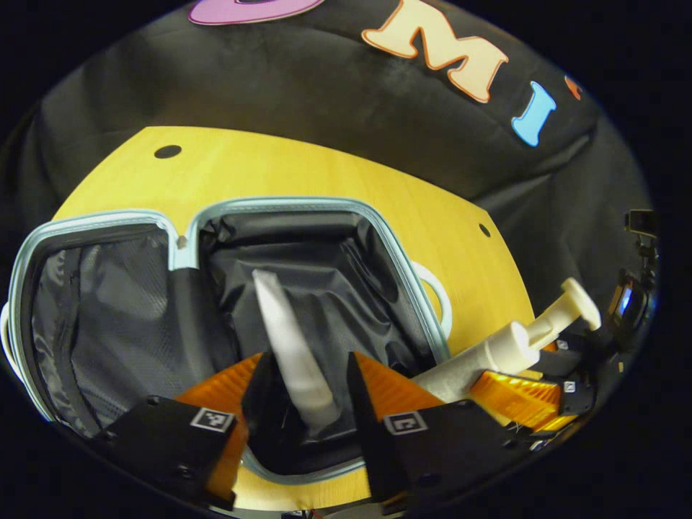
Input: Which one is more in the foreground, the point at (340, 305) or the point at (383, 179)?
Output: the point at (340, 305)
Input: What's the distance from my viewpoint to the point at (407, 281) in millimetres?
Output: approximately 253 mm
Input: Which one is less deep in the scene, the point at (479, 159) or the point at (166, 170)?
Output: the point at (166, 170)
